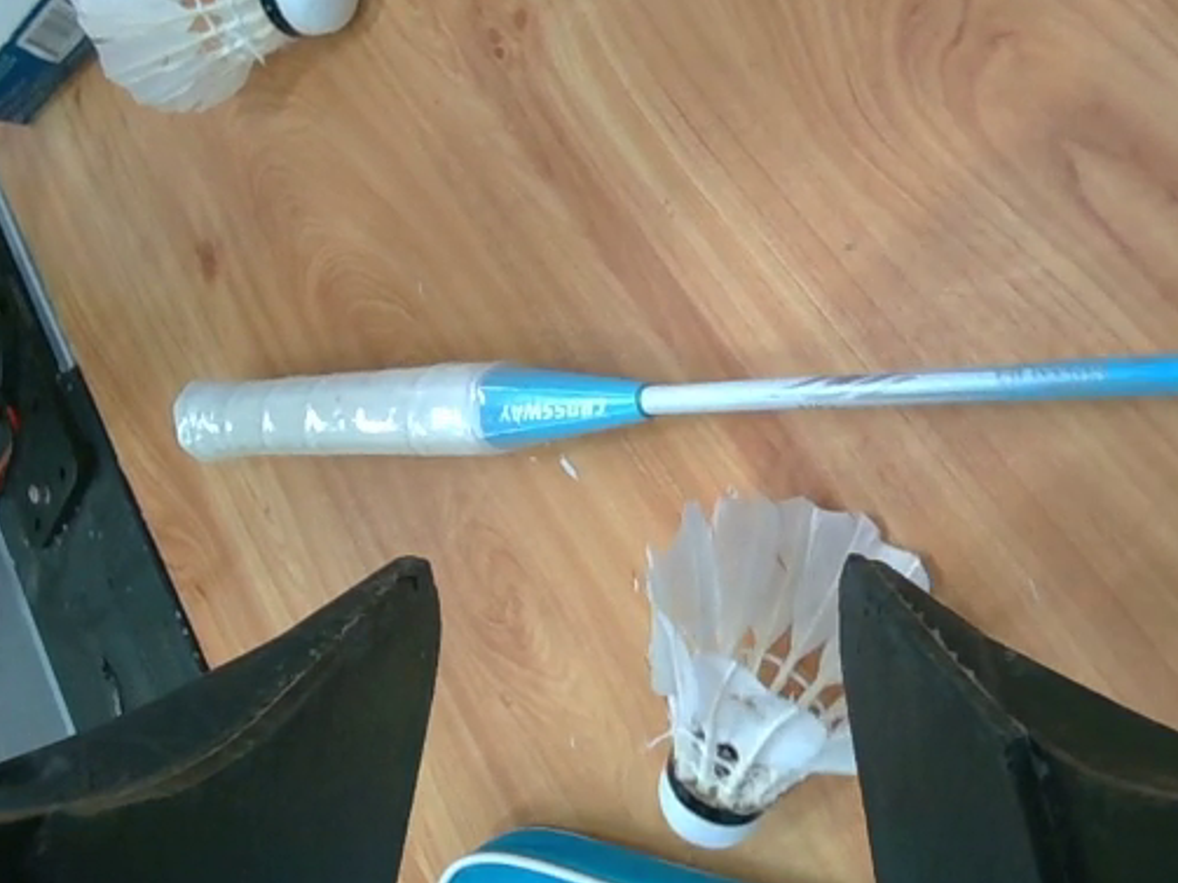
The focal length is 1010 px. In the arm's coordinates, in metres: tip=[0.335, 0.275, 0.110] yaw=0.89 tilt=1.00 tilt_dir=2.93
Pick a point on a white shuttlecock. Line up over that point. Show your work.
White shuttlecock: at (748, 567)
Spot straight below the gripper: (854, 539)
Offset right in the picture ≈ -0.013 m
Offset up in the picture ≈ -0.004 m
Picture right, in the arm's axes = (cos(yaw), sin(yaw)) = (cos(0.89), sin(0.89)) = (0.629, 0.777)
Picture up, in the arm's axes = (-sin(yaw), cos(yaw)) = (-0.777, 0.629)
Move = offset right × picture right + offset up × picture up = -0.013 × (0.629, 0.777) + (-0.004) × (-0.777, 0.629) = (-0.005, -0.013) m
Target = tip + move = (0.335, 0.275) + (-0.005, -0.013) = (0.330, 0.262) m
Length of the move = √((-0.005)² + (-0.013)²) = 0.014 m
Lined up before moving (within 0.02 m)? 0.014 < 0.02, so yes
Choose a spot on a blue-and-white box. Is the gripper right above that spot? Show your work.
Blue-and-white box: at (10, 43)
Spot straight below the gripper: (854, 539)
Offset right in the picture ≈ -0.364 m
Offset up in the picture ≈ 0.190 m
Picture right, in the arm's axes = (cos(yaw), sin(yaw)) = (cos(0.89), sin(0.89)) = (0.629, 0.777)
Picture up, in the arm's axes = (-sin(yaw), cos(yaw)) = (-0.777, 0.629)
Move = offset right × picture right + offset up × picture up = -0.364 × (0.629, 0.777) + 0.190 × (-0.777, 0.629) = (-0.377, -0.163) m
Target = tip + move = (0.335, 0.275) + (-0.377, -0.163) = (-0.042, 0.112) m
Length of the move = √((-0.377)² + (-0.163)²) = 0.411 m
Lined up (within 0.02 m)? 0.411 ≥ 0.02, so no
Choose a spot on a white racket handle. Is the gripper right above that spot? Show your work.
White racket handle: at (382, 411)
Spot straight below the gripper: (854, 539)
Offset right in the picture ≈ -0.136 m
Offset up in the picture ≈ 0.031 m
Picture right, in the arm's axes = (cos(yaw), sin(yaw)) = (cos(0.89), sin(0.89)) = (0.629, 0.777)
Picture up, in the arm's axes = (-sin(yaw), cos(yaw)) = (-0.777, 0.629)
Move = offset right × picture right + offset up × picture up = -0.136 × (0.629, 0.777) + 0.031 × (-0.777, 0.629) = (-0.110, -0.086) m
Target = tip + move = (0.335, 0.275) + (-0.110, -0.086) = (0.225, 0.189) m
Length of the move = √((-0.110)² + (-0.086)²) = 0.140 m
Lined up (within 0.02 m)? 0.140 ≥ 0.02, so no
